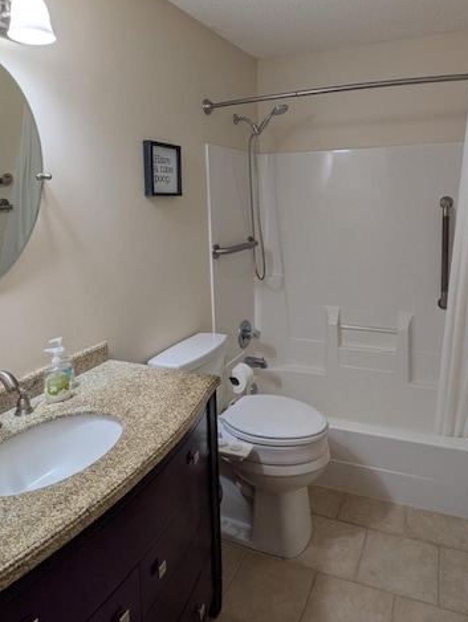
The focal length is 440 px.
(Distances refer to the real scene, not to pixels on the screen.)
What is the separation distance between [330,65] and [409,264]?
4.07 feet

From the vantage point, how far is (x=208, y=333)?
218cm

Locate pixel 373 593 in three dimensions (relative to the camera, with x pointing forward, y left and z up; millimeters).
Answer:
(1778, -528, -1003)

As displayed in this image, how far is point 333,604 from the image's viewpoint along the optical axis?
1.75 metres

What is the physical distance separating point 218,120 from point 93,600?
192cm

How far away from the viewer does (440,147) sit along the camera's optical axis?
2.10 meters

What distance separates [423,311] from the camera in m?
2.35

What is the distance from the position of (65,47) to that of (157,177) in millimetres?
554

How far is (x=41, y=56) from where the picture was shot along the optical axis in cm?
125

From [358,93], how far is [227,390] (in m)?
1.78

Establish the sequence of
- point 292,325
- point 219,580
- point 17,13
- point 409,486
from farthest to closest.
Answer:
point 292,325, point 409,486, point 219,580, point 17,13

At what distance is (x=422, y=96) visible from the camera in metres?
2.09

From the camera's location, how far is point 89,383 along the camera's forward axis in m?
1.46

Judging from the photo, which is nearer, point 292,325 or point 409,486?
point 409,486

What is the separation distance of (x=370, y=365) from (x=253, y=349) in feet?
2.29

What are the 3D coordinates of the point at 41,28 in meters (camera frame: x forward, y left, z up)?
(1.10, 0.51, 0.76)

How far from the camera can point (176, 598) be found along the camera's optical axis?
1.32 metres

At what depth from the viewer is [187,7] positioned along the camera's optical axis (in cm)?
175

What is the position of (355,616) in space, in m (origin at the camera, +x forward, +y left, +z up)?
(1.70, -0.44, -1.03)

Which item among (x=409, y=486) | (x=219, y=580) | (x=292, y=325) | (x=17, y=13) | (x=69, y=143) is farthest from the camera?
(x=292, y=325)

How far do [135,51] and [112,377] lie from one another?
1208mm

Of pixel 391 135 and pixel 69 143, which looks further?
pixel 391 135

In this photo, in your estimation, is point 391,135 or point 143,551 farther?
point 391,135
